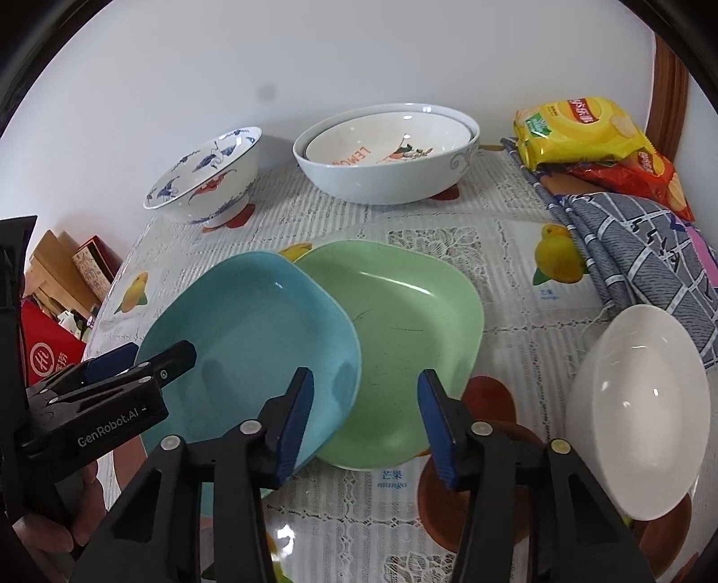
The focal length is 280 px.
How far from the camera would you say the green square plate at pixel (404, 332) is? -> 19 cm.
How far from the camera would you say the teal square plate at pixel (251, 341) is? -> 15 cm.
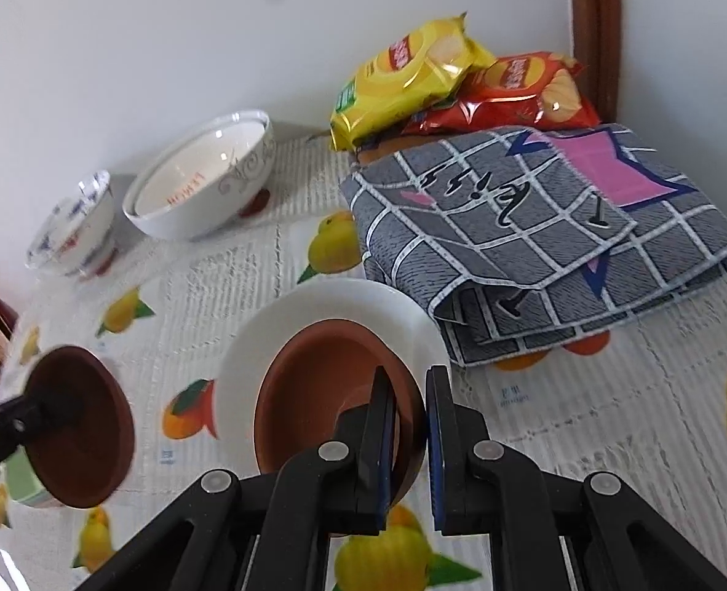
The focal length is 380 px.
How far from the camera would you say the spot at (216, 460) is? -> 23 cm.
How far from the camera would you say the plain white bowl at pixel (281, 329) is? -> 21 cm.
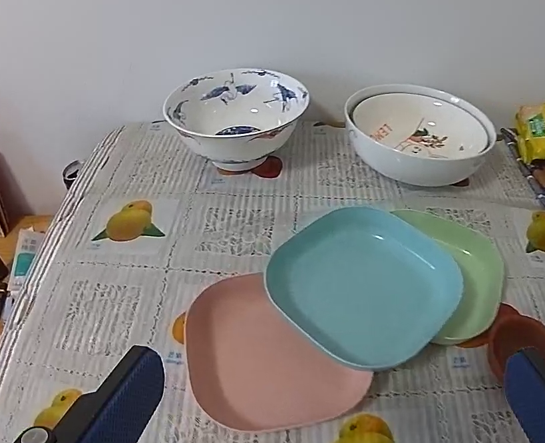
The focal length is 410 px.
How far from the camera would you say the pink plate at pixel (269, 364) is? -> 32 cm.
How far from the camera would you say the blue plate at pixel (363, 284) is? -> 33 cm.
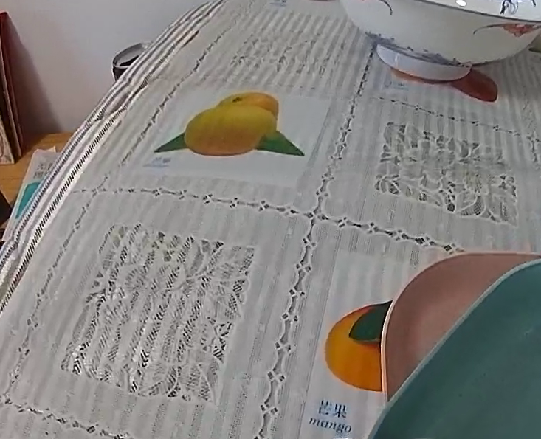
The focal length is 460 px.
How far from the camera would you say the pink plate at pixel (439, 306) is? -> 17 cm.
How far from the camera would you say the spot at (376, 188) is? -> 24 cm.
